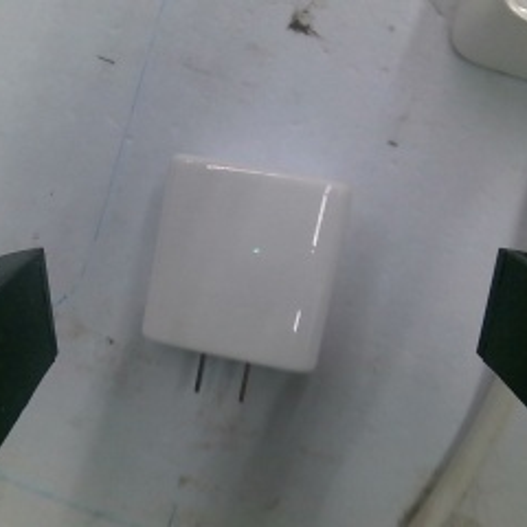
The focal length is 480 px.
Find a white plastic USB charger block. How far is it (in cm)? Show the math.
Pixel: (251, 222)
Edge pixels: (225, 357), (262, 172)
Apparent size = sqrt((262 - 225)^2 + (357 - 172)^2) = 189 px
Real size ≈ 5.4 cm
Distance = focal length * real size / apparent size = 480 * 5.4 / 189 = 13.7 cm
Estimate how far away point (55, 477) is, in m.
0.154
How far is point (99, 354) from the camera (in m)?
0.149
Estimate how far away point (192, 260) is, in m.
0.137
